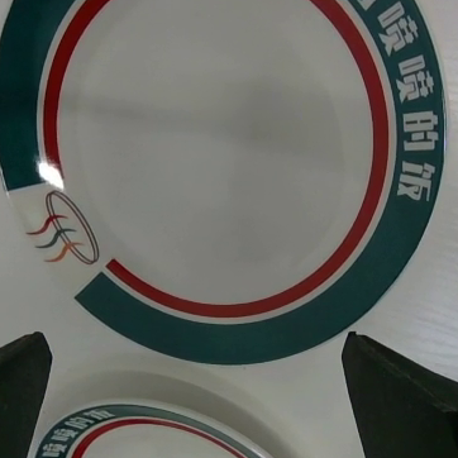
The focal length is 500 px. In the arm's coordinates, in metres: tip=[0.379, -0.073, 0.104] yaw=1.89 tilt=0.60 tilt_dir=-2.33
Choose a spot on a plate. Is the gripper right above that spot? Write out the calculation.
Plate: at (220, 148)
Where the gripper would land: (263, 257)
Error right in the image ≈ -0.020 m
Error up in the image ≈ 0.049 m
Image right, in the arm's axes = (cos(yaw), sin(yaw)) = (cos(1.89), sin(1.89)) = (-0.314, 0.949)
Image up, in the arm's axes = (-sin(yaw), cos(yaw)) = (-0.949, -0.314)
Move = error right · image right + error up · image up = -0.020 · (-0.314, 0.949) + 0.049 · (-0.949, -0.314) = (-0.040, -0.034) m
Goal = tip + move = (0.379, -0.073) + (-0.040, -0.034) = (0.339, -0.107) m
Length of the move = √((-0.040)² + (-0.034)²) = 0.052 m
Lined up (within 0.02 m)? 0.052 ≥ 0.02, so no
